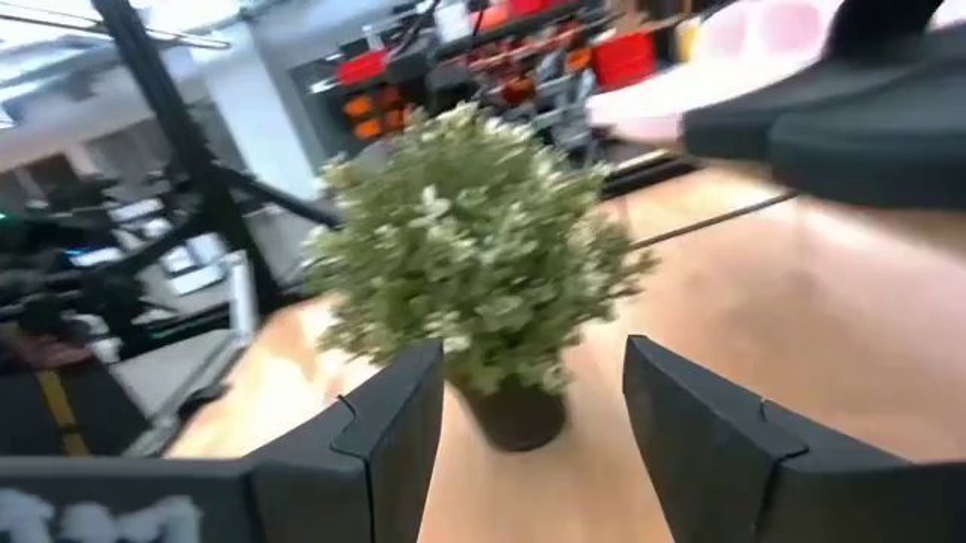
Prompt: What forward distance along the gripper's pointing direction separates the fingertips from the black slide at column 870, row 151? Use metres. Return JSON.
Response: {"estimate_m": 0.085}

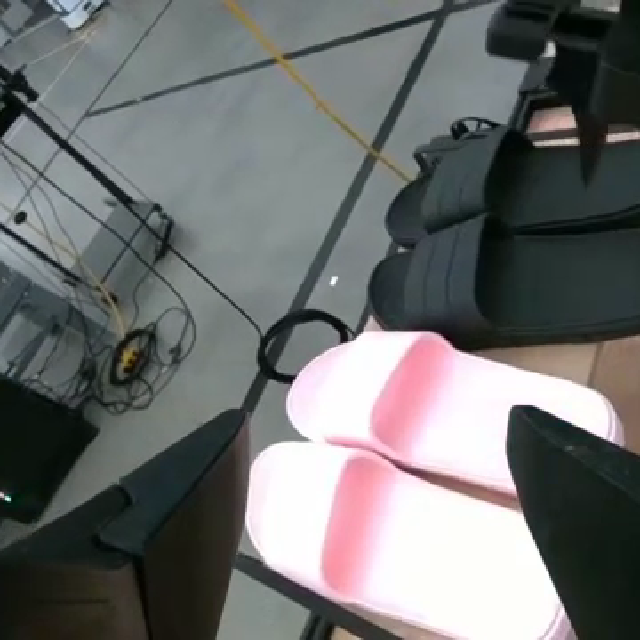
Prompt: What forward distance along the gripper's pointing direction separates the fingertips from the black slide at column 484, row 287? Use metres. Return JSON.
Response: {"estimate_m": 0.328}

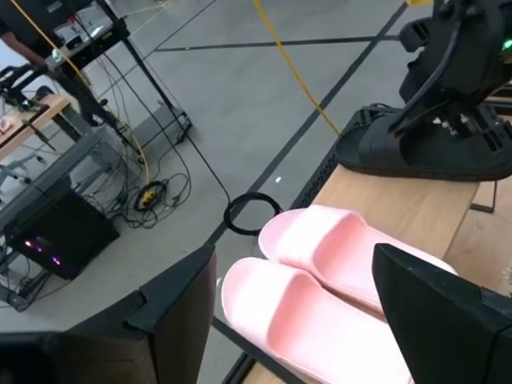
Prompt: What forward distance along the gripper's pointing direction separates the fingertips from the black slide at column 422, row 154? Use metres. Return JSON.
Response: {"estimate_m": 0.367}

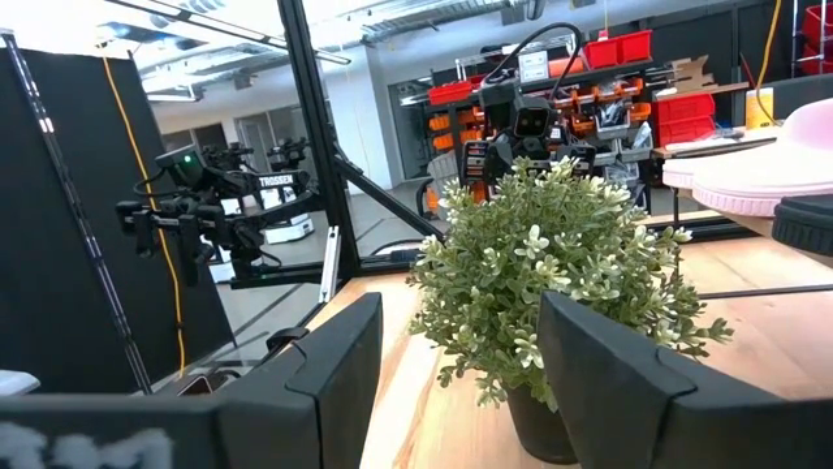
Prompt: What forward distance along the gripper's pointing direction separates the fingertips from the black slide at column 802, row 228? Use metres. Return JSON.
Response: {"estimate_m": 0.133}

